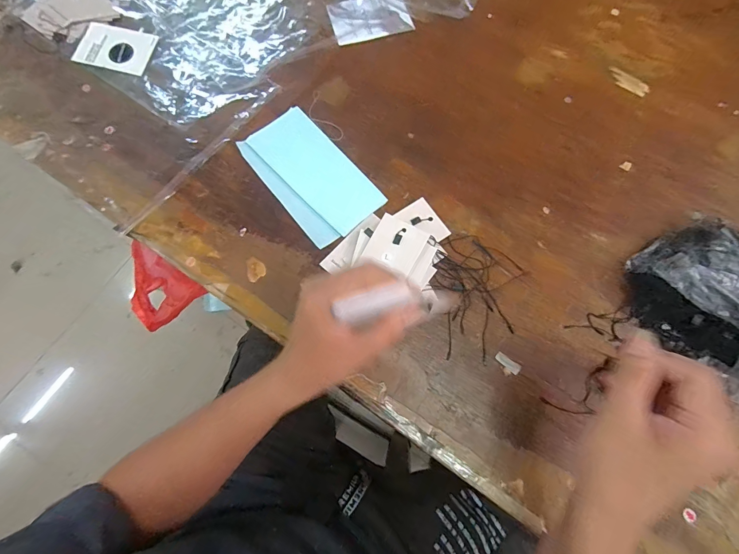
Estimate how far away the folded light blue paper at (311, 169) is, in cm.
39.7
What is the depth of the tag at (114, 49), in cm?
44.3
